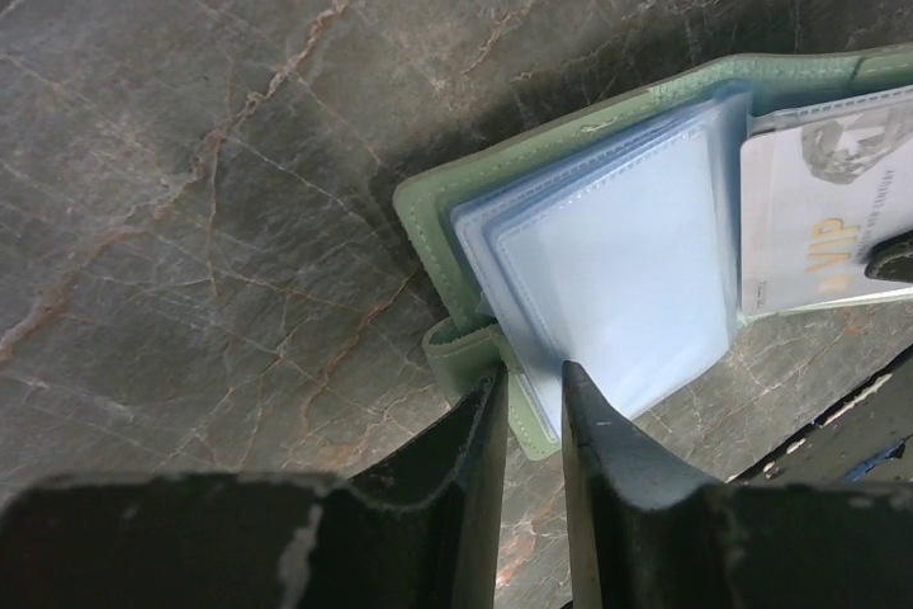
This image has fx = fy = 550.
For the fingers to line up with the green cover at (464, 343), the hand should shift 1.6 cm left.
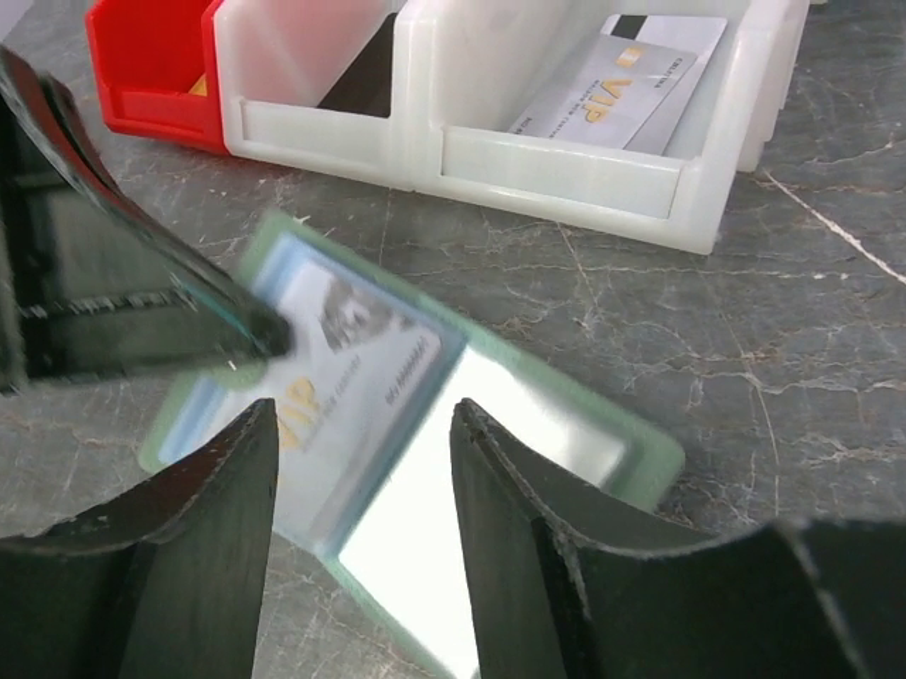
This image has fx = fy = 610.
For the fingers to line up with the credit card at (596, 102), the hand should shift 10.4 cm right.
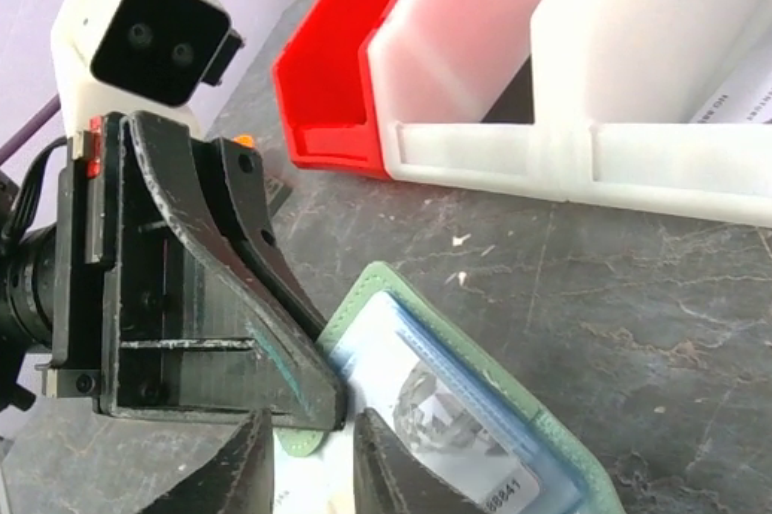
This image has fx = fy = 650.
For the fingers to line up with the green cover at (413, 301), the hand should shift 2.6 cm right.
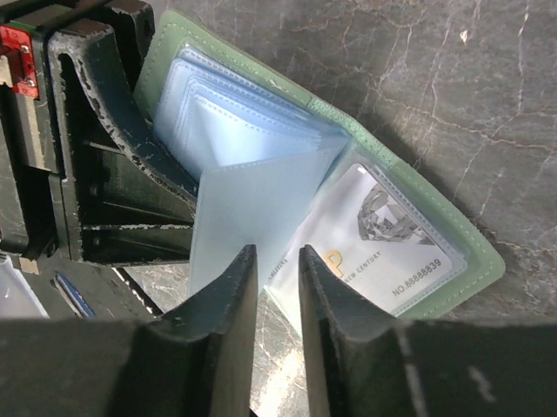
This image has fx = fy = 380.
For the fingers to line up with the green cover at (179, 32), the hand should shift 3.3 cm left.
